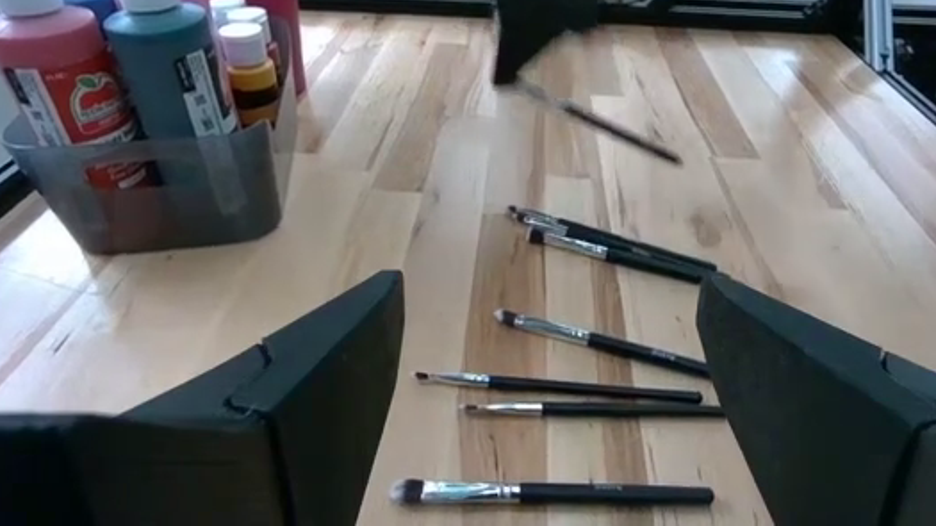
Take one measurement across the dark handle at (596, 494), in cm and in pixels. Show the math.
True span ~ 8.2 cm
Edges: (521, 493), (713, 496)
Span in pixels = sqrt((713 - 521)**2 + (496 - 493)**2) = 192 px
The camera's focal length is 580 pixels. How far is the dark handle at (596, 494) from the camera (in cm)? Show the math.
Depth = focal length * true span / span in pixels = 580 * 8.2 / 192 = 24.8 cm
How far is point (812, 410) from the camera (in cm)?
7.4
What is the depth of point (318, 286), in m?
0.343
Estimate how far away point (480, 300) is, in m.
0.337
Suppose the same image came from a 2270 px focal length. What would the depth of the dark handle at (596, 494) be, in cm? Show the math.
Depth = focal length * true span / span in pixels = 2270 * 8.2 / 192 = 96.9 cm
